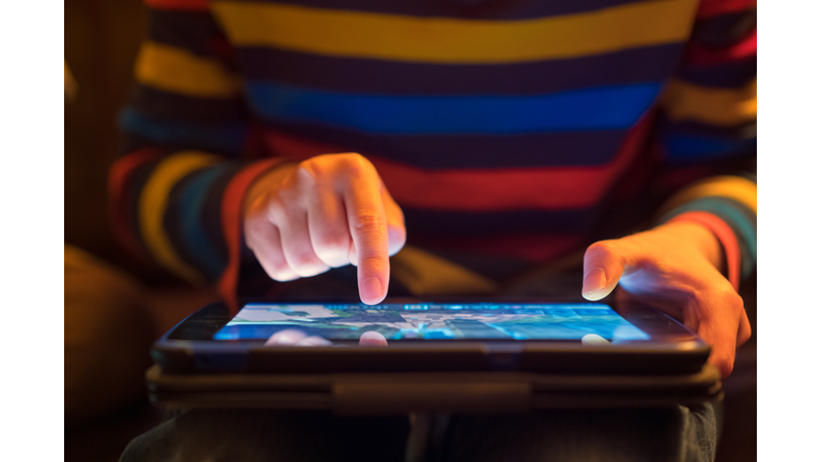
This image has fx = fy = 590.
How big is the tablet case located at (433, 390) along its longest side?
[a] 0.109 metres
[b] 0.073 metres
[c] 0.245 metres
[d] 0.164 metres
c
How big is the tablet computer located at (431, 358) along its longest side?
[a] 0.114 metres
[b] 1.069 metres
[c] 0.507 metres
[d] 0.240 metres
d
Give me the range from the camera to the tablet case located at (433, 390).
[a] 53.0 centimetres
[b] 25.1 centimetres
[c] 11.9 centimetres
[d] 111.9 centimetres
b
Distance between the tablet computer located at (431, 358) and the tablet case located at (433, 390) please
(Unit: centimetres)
1.3 centimetres
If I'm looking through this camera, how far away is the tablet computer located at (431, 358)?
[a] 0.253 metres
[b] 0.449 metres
a
